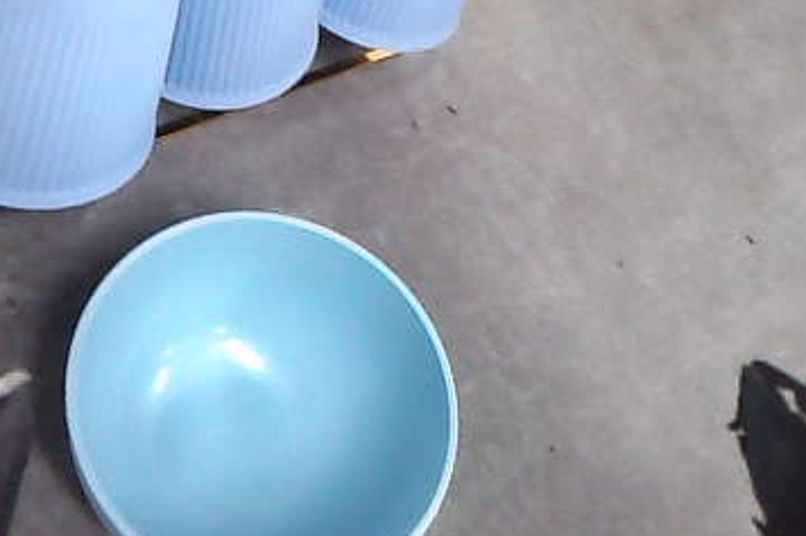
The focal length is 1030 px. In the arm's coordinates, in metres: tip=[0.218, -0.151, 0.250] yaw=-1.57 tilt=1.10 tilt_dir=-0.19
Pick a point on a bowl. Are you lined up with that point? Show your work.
Bowl: at (261, 405)
Where the gripper would land if lowered vertically: below the image
Error right in the image ≈ 0.030 m
Error up in the image ≈ 0.104 m
Image right, in the arm's axes = (cos(yaw), sin(yaw)) = (cos(-1.57), sin(-1.57)) = (0.001, -1.000)
Image up, in the arm's axes = (-sin(yaw), cos(yaw)) = (1.000, 0.001)
Move = error right × image right + error up × image up = 0.030 × (0.001, -1.000) + 0.104 × (1.000, 0.001) = (0.104, -0.030) m
New position = tip + move = (0.218, -0.151) + (0.104, -0.030) = (0.322, -0.181) m
Distance to move = √(0.104² + (-0.030)²) = 0.108 m
Lined up (within 0.02 m)? 0.108 ≥ 0.02, so no
